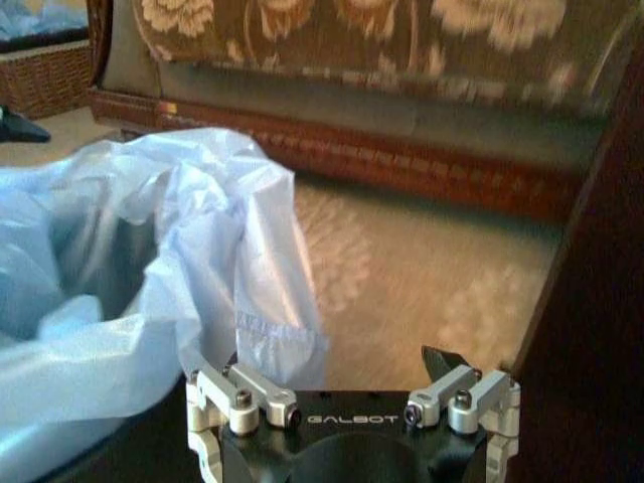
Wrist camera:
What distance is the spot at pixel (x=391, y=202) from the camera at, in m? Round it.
0.83
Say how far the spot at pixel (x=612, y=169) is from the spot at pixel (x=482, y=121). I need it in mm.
358
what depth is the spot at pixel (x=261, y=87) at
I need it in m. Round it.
0.75
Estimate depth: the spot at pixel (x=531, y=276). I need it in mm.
668
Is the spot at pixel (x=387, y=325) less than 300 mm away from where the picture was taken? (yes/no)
No.
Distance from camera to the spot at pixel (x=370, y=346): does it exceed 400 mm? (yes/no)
Yes.
